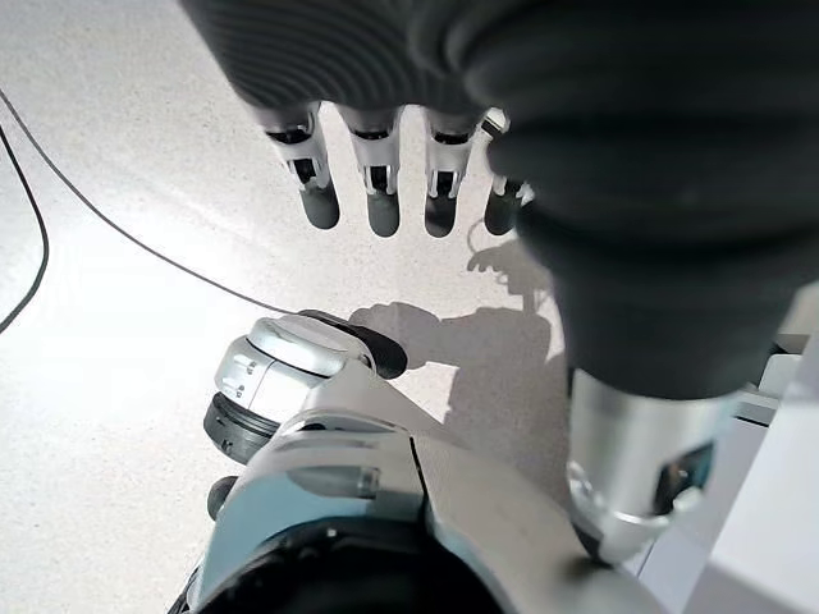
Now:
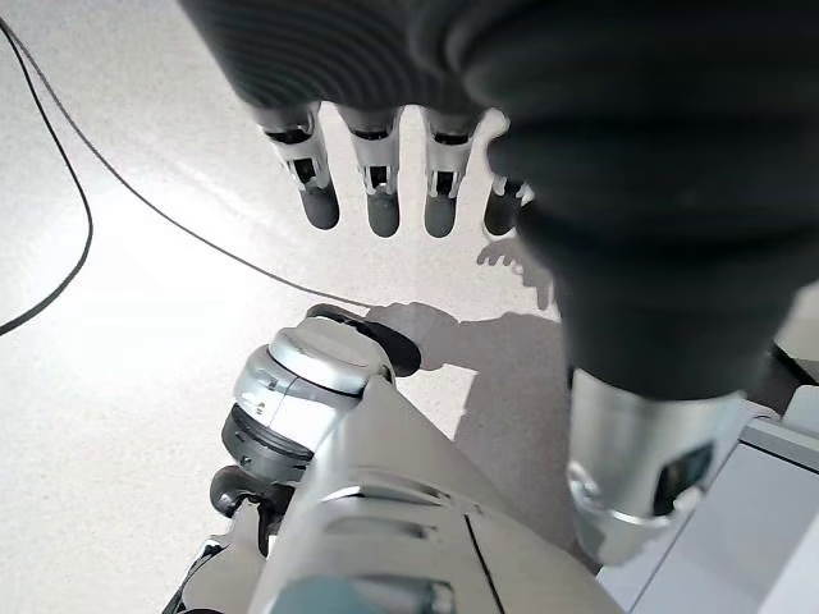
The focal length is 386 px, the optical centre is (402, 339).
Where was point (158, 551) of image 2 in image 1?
[155, 573]
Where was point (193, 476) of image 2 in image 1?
[187, 493]
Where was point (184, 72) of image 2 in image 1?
[156, 93]
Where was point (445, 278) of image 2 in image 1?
[426, 278]
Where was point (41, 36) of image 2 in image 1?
[12, 66]
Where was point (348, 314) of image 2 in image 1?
[332, 317]
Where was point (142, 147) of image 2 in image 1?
[118, 168]
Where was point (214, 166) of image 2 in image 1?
[190, 183]
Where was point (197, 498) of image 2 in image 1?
[193, 515]
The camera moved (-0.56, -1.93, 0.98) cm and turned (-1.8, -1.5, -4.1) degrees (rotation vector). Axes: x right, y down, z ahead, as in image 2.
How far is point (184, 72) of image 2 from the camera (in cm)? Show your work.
Same point in image 1: (156, 93)
Lens distortion: small
Without the rotation = (156, 93) rotated by (1.8, 1.5, 4.1) degrees = (184, 63)
Disparity in y = 63 - 72 = -9 px, too small to triangulate
Depth by eye ≈ 55.0 cm
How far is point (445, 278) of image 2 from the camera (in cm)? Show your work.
Same point in image 1: (426, 278)
Lens distortion: small
Without the rotation = (426, 278) rotated by (1.8, 1.5, 4.1) degrees = (441, 268)
Disparity in y = 268 - 278 = -10 px
Pixels from centre = 268 - 339 = -71 px
Depth = (focal length × move down - pixels from centre × move ahead) / disparity = (386 × (-1.93) - (-71) × 0.98) / (-10) = (-744.98 - (-69.58)) / (-10) = -675.4 / (-10) = 67.5 cm
